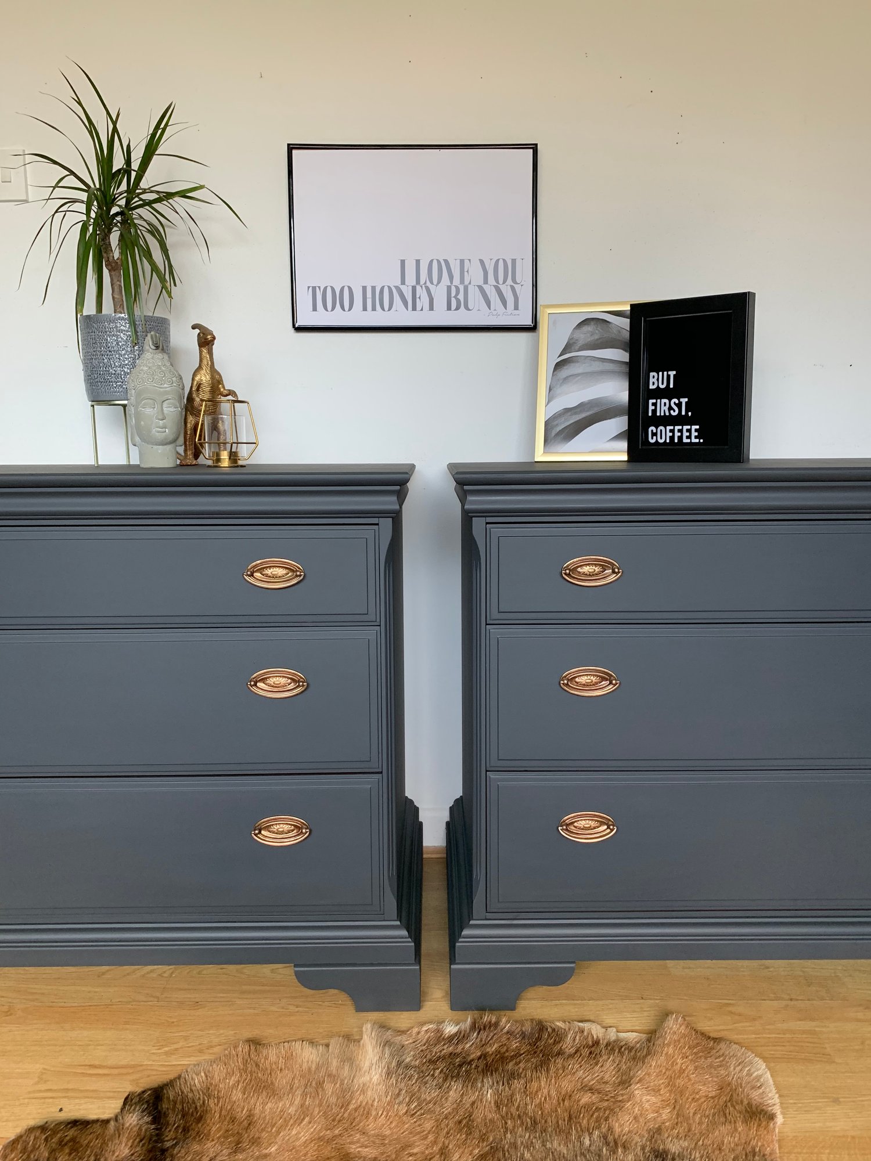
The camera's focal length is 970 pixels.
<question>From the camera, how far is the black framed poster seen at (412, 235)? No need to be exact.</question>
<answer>As far as I can tell, the black framed poster seen at (412, 235) is 1.7 m from the camera.</answer>
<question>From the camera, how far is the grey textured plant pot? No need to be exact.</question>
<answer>As far as I can tell, the grey textured plant pot is 1.5 m from the camera.</answer>
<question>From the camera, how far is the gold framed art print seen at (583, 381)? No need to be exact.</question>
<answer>As far as I can tell, the gold framed art print seen at (583, 381) is 1.7 m from the camera.</answer>
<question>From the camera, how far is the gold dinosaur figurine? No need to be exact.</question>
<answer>As far as I can tell, the gold dinosaur figurine is 1.6 m from the camera.</answer>
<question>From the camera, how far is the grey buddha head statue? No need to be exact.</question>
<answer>As far as I can tell, the grey buddha head statue is 1.4 m from the camera.</answer>
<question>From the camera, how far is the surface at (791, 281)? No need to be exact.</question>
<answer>As far as I can tell, the surface at (791, 281) is 1.7 m from the camera.</answer>
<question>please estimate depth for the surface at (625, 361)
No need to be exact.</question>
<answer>The depth of the surface at (625, 361) is 1.7 m.</answer>
